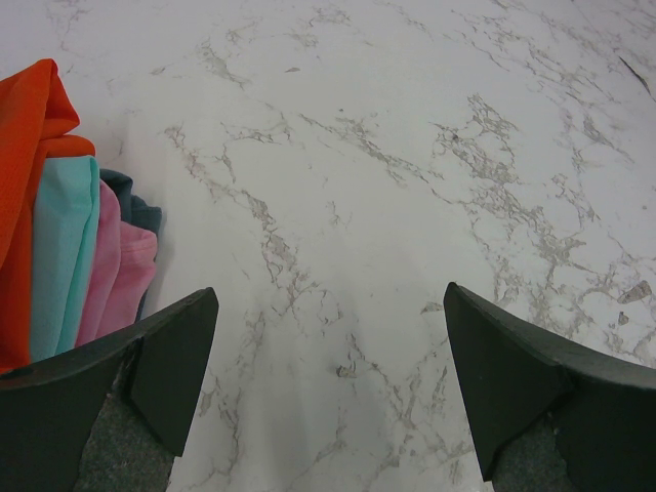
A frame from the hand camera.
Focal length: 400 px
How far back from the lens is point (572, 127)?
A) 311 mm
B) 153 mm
A
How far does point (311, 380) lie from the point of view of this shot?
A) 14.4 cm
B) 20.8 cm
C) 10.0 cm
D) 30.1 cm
B
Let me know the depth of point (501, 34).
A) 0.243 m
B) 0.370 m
B
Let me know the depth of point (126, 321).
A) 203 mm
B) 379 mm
A
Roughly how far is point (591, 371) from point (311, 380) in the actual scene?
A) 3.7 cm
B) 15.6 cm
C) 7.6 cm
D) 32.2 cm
B
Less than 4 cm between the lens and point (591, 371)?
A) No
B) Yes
A
